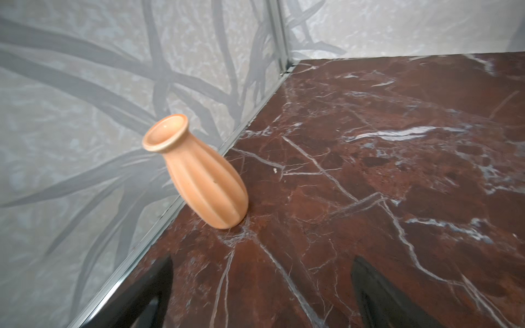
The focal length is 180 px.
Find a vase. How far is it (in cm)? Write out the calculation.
Pixel: (204, 179)
Endpoints: (160, 120), (239, 222)
Apparent size = √((239 - 160)² + (222 - 120)²) = 129 px
Real size ≈ 12.4 cm
Distance from the camera = focal length × real size / apparent size = 180 × 12.4 / 129 = 17.3 cm
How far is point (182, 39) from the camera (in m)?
0.290
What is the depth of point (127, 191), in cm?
28.1
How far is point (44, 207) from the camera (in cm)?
21.6
